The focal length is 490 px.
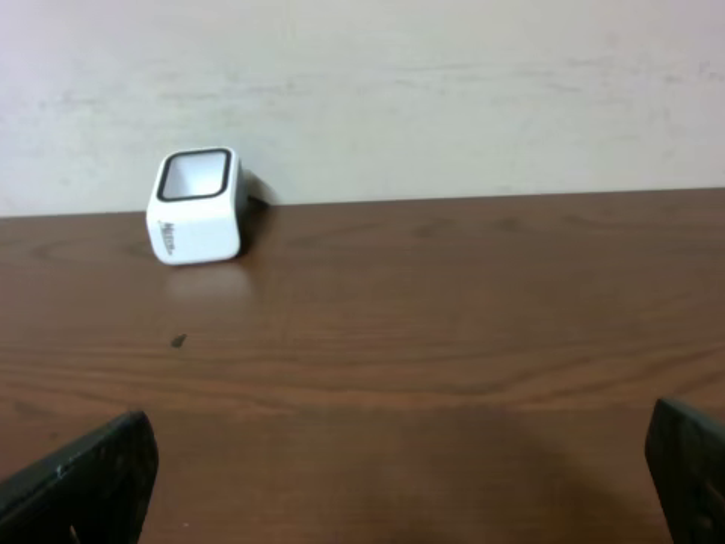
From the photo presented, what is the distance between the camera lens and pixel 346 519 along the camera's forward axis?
25.7cm

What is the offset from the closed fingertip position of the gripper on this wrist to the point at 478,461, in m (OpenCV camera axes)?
(0.061, 0.074, 0.182)

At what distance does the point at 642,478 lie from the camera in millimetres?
256

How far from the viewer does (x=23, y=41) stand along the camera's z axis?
56.5 cm

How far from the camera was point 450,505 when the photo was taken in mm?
257

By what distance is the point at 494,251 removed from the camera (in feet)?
1.57

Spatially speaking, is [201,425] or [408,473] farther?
[201,425]

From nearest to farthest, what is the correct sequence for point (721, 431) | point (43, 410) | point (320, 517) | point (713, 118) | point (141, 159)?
point (721, 431), point (320, 517), point (43, 410), point (713, 118), point (141, 159)

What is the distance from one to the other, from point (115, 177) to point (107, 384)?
0.36 m

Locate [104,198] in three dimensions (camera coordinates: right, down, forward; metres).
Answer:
(-0.335, -0.096, 0.657)

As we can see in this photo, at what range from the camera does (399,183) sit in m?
0.60

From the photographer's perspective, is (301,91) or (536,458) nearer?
(536,458)

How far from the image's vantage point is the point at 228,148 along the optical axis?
0.60 metres

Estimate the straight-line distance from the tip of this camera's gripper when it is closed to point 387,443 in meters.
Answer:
0.21

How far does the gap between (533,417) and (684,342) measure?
0.14 meters

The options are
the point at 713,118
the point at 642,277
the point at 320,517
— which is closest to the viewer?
the point at 320,517

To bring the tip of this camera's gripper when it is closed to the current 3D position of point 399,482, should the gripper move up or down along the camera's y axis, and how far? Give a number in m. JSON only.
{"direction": "down", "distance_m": 0.083}

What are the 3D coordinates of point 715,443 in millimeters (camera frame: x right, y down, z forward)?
(54, 26, 72)

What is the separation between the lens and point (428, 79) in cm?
53.4

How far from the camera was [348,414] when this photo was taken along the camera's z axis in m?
0.32

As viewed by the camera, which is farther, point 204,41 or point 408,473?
point 204,41

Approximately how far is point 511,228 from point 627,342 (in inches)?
7.81

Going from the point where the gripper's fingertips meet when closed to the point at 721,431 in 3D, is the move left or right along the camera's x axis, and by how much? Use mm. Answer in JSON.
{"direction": "right", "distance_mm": 51}

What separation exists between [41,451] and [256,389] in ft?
0.45

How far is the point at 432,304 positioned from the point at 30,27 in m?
0.54

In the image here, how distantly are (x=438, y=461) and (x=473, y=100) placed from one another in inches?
15.98

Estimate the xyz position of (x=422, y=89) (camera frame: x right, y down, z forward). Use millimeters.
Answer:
(67, -203, 541)
